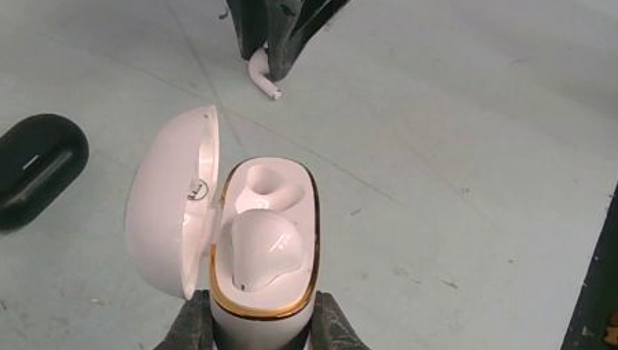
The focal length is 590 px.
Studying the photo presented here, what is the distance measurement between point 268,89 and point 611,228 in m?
0.204

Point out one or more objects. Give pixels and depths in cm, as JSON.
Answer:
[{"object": "charging case", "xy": [262, 328], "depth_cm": 11.2}]

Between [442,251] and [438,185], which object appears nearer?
[442,251]

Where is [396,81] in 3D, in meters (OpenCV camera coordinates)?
(0.051, -0.055, 0.361)

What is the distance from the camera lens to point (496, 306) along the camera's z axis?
278mm

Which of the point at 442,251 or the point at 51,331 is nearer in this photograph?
the point at 51,331

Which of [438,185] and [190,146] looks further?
[438,185]

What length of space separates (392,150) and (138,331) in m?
0.165

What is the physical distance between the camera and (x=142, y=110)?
32.0cm

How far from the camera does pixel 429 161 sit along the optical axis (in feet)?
1.075

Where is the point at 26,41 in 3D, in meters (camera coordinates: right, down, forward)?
(-0.163, -0.076, 0.340)

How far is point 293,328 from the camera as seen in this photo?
0.376ft

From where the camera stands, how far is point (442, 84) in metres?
0.366

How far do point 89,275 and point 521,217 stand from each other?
21.7 centimetres

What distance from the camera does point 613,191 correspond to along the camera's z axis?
0.333 metres

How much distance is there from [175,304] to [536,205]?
0.642ft

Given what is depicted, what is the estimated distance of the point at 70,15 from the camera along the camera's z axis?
1.173 ft

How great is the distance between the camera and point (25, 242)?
26.2 centimetres
